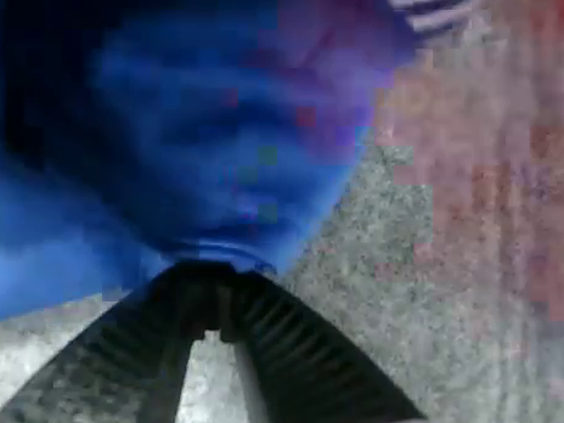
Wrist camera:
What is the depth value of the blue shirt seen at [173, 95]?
5.1 in.
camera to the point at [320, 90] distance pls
5.2 in.
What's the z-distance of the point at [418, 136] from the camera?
5.5 in.
